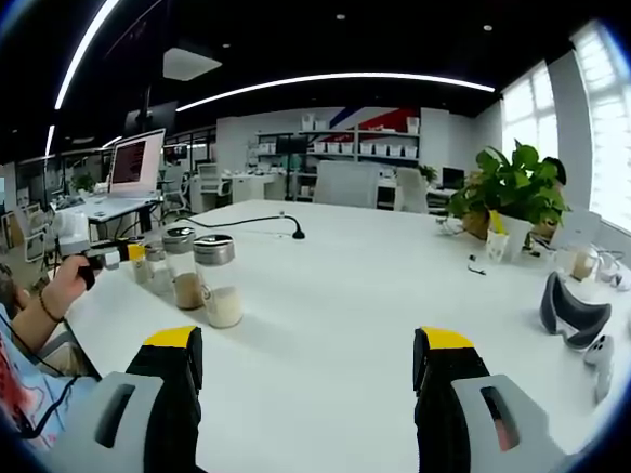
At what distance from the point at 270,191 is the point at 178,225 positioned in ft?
11.272

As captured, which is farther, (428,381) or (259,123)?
(259,123)

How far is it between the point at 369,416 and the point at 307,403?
6.3cm

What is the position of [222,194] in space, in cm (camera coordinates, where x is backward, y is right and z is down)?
(-357.5, -156.4, -70.3)

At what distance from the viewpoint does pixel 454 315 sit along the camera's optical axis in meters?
0.315

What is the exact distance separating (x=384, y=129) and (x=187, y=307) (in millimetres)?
5240

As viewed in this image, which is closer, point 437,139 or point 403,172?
point 403,172

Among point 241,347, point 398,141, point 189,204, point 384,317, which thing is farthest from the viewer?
point 398,141

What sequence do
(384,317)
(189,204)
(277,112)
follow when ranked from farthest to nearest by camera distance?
(277,112), (189,204), (384,317)

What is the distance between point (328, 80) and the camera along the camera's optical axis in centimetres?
410.8

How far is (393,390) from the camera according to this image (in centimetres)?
19.6

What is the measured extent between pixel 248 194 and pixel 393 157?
319.3 centimetres

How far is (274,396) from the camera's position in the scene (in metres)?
0.190

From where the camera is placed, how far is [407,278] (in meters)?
0.446

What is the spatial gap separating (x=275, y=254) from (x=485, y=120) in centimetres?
506.5

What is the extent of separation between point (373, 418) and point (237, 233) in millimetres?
644

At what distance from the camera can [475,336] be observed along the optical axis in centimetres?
25.8

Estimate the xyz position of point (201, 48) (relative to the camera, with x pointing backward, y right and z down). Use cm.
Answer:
(-189.9, -144.9, -240.7)

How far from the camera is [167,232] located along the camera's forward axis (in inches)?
11.76

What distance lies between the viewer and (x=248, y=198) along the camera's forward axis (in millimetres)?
3545

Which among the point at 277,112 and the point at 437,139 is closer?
the point at 437,139

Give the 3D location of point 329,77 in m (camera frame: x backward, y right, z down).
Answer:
(-3.147, 0.253, -2.653)

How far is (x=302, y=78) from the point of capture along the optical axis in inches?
128.08
